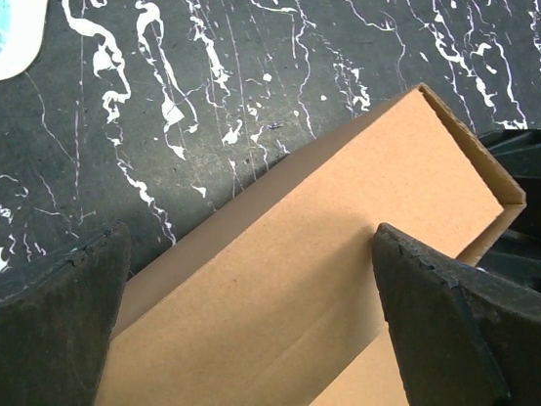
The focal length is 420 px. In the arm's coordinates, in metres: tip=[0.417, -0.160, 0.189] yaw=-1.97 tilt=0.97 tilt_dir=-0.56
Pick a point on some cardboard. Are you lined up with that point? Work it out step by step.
Cardboard: at (250, 318)
Where the gripper would land, going straight down: (249, 225)
Gap right in the image ~ -0.002 m
Gap up in the image ~ -0.029 m
Image right, in the arm's axes = (cos(yaw), sin(yaw)) = (cos(-1.97), sin(-1.97)) = (-0.389, -0.921)
Image up, in the arm's axes = (-sin(yaw), cos(yaw)) = (0.921, -0.389)
Move = gap right * image right + gap up * image up = -0.002 * (-0.389, -0.921) + (-0.029) * (0.921, -0.389) = (-0.026, 0.013) m
Target = tip + move = (0.417, -0.160) + (-0.026, 0.013) = (0.391, -0.147) m
Distance to move = sqrt((-0.026)**2 + 0.013**2) = 0.029 m
Lined up (within 0.02 m)? 0.029 >= 0.02, so no
